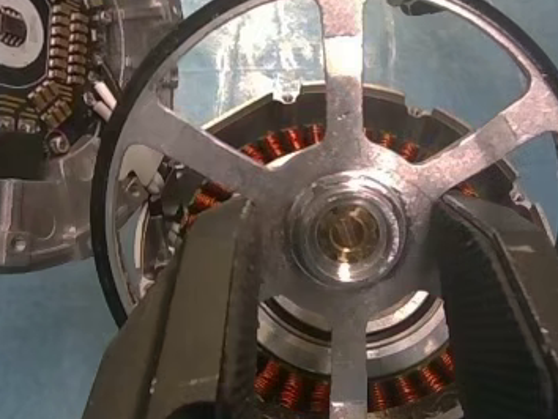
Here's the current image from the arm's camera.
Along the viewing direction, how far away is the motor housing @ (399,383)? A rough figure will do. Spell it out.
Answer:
one hundred twenty-two millimetres
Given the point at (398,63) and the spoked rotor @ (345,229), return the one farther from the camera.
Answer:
the point at (398,63)
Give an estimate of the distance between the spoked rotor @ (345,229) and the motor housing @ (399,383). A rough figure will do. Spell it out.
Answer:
forty-one millimetres
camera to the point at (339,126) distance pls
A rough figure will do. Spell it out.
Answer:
ninety-five millimetres
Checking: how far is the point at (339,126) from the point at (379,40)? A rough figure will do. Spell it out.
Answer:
one hundred forty-six millimetres
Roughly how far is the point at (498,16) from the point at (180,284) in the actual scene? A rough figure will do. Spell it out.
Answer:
fifty-nine millimetres
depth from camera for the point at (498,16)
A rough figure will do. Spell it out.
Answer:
eighty-seven millimetres
